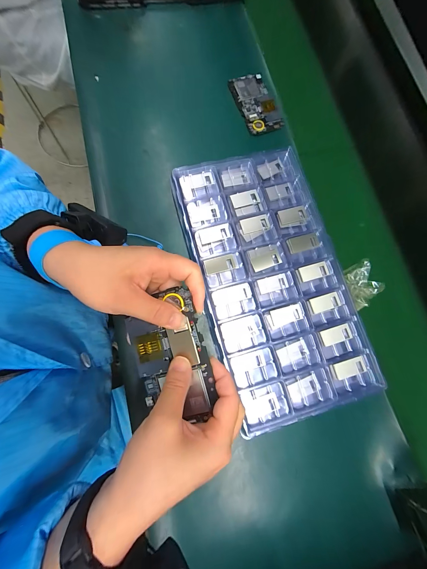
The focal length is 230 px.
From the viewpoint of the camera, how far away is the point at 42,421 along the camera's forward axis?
0.630ft

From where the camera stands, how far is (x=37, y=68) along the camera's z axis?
65.9cm

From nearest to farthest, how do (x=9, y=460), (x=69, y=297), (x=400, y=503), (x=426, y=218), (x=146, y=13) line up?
(x=9, y=460) → (x=69, y=297) → (x=400, y=503) → (x=146, y=13) → (x=426, y=218)

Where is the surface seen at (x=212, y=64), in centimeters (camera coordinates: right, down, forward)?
(-0.2, -47.4, 50.0)

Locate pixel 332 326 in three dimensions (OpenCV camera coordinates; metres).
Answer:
(0.169, 0.059, 0.329)

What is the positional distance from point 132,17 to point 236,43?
0.691ft

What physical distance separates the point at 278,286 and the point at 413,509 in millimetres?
313

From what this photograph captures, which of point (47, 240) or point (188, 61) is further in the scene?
point (188, 61)

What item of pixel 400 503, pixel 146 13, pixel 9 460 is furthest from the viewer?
pixel 146 13

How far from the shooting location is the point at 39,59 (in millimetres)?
634

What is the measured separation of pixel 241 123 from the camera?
0.599 meters

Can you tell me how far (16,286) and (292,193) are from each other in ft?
1.230

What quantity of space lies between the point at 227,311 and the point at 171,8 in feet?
2.036

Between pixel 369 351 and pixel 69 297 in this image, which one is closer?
pixel 69 297

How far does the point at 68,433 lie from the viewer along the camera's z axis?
0.221 meters

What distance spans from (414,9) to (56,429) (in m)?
0.908

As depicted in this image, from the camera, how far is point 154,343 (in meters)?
0.213

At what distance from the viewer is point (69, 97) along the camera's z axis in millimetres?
1099

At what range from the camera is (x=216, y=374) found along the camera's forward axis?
0.673ft

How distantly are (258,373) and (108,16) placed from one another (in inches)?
27.97

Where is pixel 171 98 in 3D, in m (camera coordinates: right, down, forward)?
(-0.104, -0.457, 0.569)

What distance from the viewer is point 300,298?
13.12 inches

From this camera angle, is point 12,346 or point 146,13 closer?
point 12,346
